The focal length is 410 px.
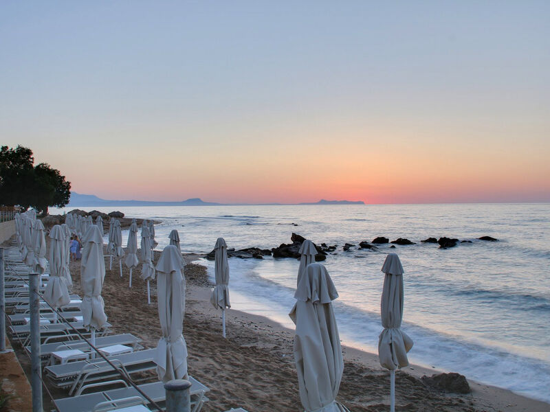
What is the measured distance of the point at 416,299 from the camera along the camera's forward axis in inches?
728

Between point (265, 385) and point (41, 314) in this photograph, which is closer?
point (265, 385)

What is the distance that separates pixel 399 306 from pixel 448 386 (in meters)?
3.01

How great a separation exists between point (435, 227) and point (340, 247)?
3678 centimetres

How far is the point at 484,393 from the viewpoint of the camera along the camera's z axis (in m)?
8.43

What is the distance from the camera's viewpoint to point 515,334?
1330 cm

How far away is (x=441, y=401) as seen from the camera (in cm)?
769

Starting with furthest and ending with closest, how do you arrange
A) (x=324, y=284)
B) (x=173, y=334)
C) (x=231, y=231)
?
(x=231, y=231)
(x=173, y=334)
(x=324, y=284)

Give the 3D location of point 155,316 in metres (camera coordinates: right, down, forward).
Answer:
(-3.57, 3.28, 12.06)

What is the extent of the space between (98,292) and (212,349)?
3.43m

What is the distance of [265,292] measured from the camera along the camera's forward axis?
62.5 feet

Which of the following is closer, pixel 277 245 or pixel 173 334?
pixel 173 334

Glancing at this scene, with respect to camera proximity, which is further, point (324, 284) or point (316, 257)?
point (316, 257)

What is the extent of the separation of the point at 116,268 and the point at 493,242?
4095cm

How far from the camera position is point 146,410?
4711mm

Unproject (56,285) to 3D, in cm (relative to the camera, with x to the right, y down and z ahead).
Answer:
(-463, 168, 859)

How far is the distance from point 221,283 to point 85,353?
198 inches

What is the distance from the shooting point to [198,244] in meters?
44.7

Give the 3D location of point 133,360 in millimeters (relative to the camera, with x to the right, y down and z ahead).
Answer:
(-2291, 2502, 6543)

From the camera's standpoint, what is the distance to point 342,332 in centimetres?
1291

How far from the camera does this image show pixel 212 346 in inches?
390

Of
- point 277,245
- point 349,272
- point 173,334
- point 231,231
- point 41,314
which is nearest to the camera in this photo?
point 173,334

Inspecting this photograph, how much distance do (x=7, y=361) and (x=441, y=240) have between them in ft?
140
